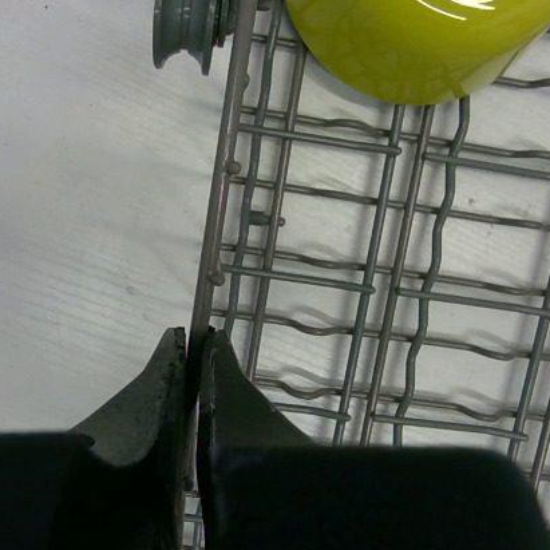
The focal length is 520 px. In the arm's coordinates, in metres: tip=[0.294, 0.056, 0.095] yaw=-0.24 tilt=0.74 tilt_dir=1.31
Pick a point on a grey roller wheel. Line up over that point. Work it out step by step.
Grey roller wheel: at (186, 11)
Spot straight below the gripper: (200, 316)
Gap right in the picture ≈ -0.002 m
Gap up in the picture ≈ 0.093 m
Picture right, in the arm's axes = (cos(yaw), sin(yaw)) = (cos(-0.24), sin(-0.24)) = (0.971, -0.238)
Picture up, in the arm's axes = (-sin(yaw), cos(yaw)) = (0.238, 0.971)
Move = gap right × picture right + gap up × picture up = -0.002 × (0.971, -0.238) + 0.093 × (0.238, 0.971) = (0.020, 0.091) m
Goal = tip + move = (0.294, 0.056) + (0.020, 0.091) = (0.314, 0.147) m
Distance to move = √(0.020² + 0.091²) = 0.093 m
Lined up already (within 0.02 m)? 0.093 ≥ 0.02, so no
